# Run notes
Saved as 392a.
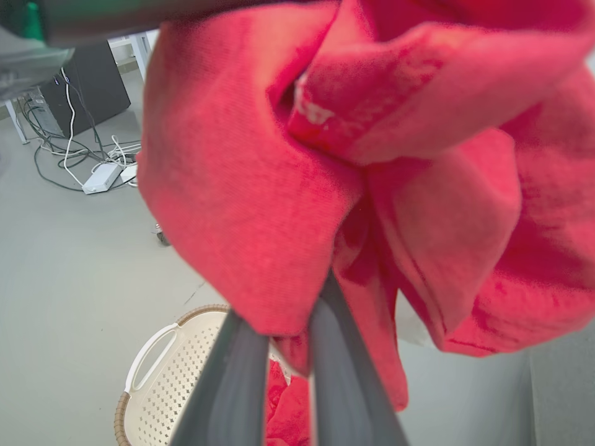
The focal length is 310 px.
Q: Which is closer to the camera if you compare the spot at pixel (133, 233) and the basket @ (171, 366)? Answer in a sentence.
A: Measured from the camera, the closer of the spot at pixel (133, 233) and the basket @ (171, 366) is the basket @ (171, 366).
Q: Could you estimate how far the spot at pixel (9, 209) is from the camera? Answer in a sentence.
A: In this image, the depth of the spot at pixel (9, 209) is roughly 106.7cm.
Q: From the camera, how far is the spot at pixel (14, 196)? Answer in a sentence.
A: The spot at pixel (14, 196) sits 113.5cm from the camera.
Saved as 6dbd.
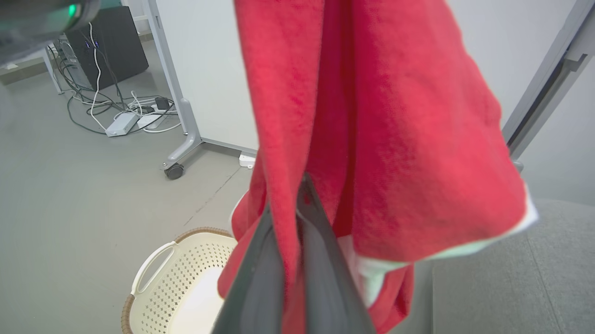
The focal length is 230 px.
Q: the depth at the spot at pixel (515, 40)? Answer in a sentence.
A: From where the picture was taken, the spot at pixel (515, 40) is about 40.7cm away.
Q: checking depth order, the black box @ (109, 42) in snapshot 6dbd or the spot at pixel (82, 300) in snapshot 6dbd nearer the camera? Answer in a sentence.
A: Of the spot at pixel (82, 300) in snapshot 6dbd and the black box @ (109, 42) in snapshot 6dbd, the one nearer the lens is the spot at pixel (82, 300) in snapshot 6dbd.
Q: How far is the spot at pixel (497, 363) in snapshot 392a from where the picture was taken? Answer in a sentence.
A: From where the picture was taken, the spot at pixel (497, 363) in snapshot 392a is about 54.7cm away.
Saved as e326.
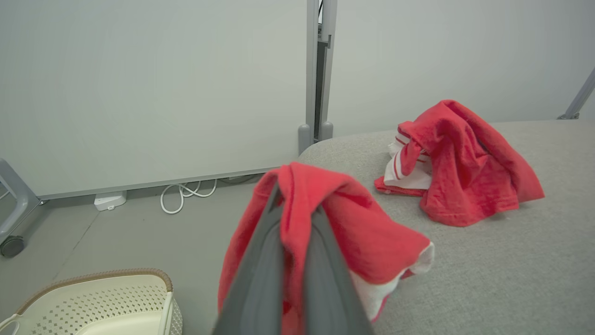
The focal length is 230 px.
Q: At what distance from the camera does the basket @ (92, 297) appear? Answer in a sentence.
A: In this image, the depth of the basket @ (92, 297) is roughly 44.2cm.
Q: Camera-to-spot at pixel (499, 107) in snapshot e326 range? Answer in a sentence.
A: The z-distance from the camera to the spot at pixel (499, 107) in snapshot e326 is 79.9cm.
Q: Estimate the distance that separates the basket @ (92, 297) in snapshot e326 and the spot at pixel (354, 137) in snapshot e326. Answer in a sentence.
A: The 3D distance between the basket @ (92, 297) in snapshot e326 and the spot at pixel (354, 137) in snapshot e326 comes to 62.9cm.
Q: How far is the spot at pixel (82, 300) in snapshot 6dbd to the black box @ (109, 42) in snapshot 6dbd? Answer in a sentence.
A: Going straight from the spot at pixel (82, 300) in snapshot 6dbd to the black box @ (109, 42) in snapshot 6dbd covers 166.5cm.
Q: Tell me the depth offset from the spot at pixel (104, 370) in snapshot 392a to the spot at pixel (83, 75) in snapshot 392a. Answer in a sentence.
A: The depth offset of the spot at pixel (83, 75) in snapshot 392a relative to the spot at pixel (104, 370) in snapshot 392a is 98.4cm.
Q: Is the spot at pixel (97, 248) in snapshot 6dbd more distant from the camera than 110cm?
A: No.
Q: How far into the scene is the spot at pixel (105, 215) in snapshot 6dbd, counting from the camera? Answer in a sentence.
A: In camera coordinates, the spot at pixel (105, 215) in snapshot 6dbd has a depth of 70.0cm.
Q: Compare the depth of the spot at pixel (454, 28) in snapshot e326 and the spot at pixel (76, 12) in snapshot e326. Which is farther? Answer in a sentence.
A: Between the spot at pixel (454, 28) in snapshot e326 and the spot at pixel (76, 12) in snapshot e326, the one lying at greater depth is the spot at pixel (454, 28) in snapshot e326.
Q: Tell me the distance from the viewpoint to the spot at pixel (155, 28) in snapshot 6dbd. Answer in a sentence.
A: Looking through the camera, the spot at pixel (155, 28) in snapshot 6dbd is about 66.4cm away.
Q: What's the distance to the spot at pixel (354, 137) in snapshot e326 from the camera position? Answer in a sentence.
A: The spot at pixel (354, 137) in snapshot e326 is at a depth of 45.5cm.
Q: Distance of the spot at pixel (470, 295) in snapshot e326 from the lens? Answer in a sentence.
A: Judging by eye, the spot at pixel (470, 295) in snapshot e326 is 19.8cm from the camera.
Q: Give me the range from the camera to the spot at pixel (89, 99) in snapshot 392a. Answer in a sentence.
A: From where the picture was taken, the spot at pixel (89, 99) in snapshot 392a is about 161.9cm away.
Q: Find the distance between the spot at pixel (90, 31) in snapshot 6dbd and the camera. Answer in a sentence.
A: The distance from the camera to the spot at pixel (90, 31) in snapshot 6dbd is 123.3cm.
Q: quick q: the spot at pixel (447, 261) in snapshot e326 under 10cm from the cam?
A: No.
